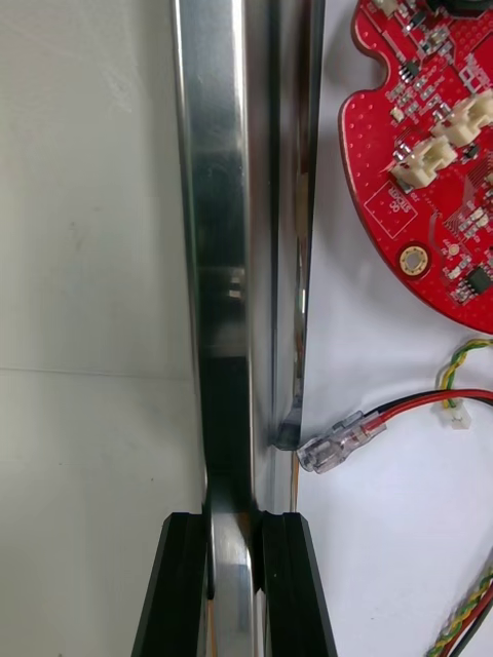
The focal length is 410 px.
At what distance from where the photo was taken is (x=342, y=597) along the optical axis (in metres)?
0.138

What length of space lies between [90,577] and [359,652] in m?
0.102

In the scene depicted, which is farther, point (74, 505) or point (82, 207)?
point (74, 505)

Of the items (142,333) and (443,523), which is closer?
(142,333)

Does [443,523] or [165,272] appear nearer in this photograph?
[165,272]

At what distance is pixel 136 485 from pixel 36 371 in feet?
0.148

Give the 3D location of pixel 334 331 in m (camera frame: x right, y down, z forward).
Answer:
(0.025, 0.001, 0.105)

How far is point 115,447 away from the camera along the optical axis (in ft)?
0.389

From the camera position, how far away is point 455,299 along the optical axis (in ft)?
0.277

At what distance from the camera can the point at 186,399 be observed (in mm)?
112

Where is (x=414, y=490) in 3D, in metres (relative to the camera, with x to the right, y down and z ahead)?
(0.054, 0.049, 0.122)

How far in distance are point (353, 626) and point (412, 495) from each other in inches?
2.37

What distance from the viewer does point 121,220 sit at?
0.097m

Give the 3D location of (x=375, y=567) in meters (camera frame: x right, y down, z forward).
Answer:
(0.046, 0.079, 0.133)

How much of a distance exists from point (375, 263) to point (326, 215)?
0.017 m

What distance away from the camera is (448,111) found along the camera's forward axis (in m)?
0.075

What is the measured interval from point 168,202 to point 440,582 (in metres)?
0.149

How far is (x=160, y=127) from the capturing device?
9.0 centimetres

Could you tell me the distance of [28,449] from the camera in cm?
11.9

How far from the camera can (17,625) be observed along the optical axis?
14.4 cm

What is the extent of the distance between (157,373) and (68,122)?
0.064 meters
